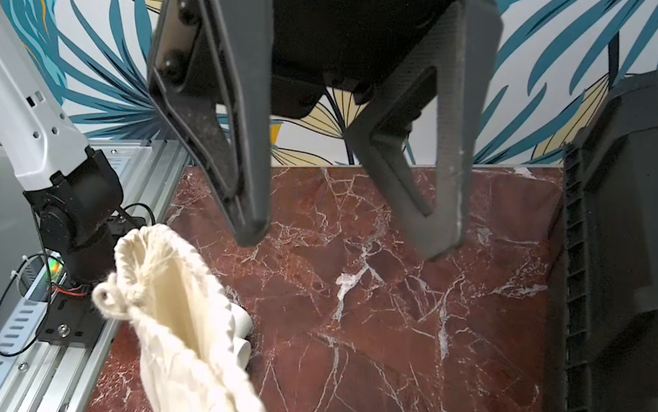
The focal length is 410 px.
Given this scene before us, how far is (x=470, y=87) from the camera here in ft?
0.498

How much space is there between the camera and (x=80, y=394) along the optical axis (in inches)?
13.74

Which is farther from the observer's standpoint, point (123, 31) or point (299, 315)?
point (123, 31)

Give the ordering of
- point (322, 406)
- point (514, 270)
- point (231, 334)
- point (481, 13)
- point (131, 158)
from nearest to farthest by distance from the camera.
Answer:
point (231, 334) < point (481, 13) < point (322, 406) < point (514, 270) < point (131, 158)

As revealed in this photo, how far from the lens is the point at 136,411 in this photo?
34.4cm

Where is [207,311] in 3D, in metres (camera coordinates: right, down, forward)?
(-0.033, 0.027, 0.106)

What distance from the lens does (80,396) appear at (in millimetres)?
348

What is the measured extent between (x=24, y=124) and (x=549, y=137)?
0.718 metres

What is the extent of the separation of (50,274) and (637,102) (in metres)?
0.598

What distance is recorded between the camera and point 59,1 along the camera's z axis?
1.904 feet

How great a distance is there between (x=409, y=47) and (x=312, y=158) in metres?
0.574

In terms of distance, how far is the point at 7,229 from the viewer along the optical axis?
0.513 m

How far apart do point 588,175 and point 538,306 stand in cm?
13.1

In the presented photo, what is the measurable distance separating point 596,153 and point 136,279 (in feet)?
1.392

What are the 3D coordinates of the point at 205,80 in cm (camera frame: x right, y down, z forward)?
(-4.4, -4.0, 14.2)

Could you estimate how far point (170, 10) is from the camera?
0.130 metres

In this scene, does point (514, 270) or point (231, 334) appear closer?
point (231, 334)

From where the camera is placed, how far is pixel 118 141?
706mm

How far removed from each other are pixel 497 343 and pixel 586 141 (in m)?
0.201

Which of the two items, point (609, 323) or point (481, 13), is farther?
point (609, 323)

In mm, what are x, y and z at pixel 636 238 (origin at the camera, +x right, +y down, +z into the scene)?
(187, 23, 317)

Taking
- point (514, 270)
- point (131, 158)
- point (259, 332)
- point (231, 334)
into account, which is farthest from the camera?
point (131, 158)

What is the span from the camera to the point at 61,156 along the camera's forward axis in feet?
1.142
